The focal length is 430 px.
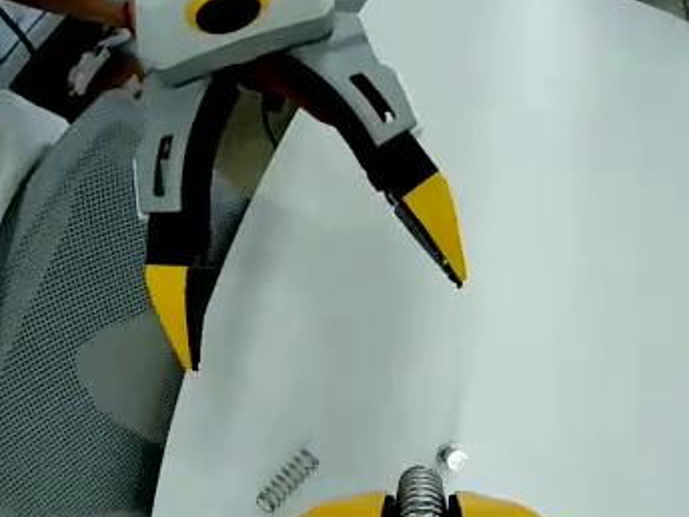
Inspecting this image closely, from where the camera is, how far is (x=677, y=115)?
331 mm

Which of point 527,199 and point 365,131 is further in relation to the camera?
point 527,199

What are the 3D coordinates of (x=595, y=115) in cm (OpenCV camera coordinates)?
(23.6, -14.7, 34.2)

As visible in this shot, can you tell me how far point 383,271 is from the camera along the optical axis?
309 mm

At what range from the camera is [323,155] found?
363 mm

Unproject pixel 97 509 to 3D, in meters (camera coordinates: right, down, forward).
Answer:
(-0.215, 0.192, 0.257)

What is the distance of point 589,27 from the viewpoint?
0.401m

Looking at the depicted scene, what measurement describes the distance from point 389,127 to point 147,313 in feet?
0.808

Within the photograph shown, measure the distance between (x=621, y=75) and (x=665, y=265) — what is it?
0.771 feet

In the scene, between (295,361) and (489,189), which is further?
(489,189)

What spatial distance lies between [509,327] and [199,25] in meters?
0.260

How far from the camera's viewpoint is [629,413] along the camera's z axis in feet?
0.766

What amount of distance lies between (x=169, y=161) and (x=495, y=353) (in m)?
0.232

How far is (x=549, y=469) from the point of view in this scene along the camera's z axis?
231 mm

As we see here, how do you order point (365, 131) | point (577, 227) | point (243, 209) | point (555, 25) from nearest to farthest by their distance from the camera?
point (365, 131) < point (577, 227) < point (243, 209) < point (555, 25)

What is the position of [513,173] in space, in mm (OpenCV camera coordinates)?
(138, -73, 326)

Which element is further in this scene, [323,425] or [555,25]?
[555,25]

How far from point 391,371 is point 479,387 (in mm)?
61

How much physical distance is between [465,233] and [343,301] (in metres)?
0.105

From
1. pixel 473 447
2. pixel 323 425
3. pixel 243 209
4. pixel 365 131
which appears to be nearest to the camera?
pixel 365 131

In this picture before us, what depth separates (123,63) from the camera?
1291mm

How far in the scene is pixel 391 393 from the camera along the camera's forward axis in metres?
0.272

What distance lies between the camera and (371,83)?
6.68 inches
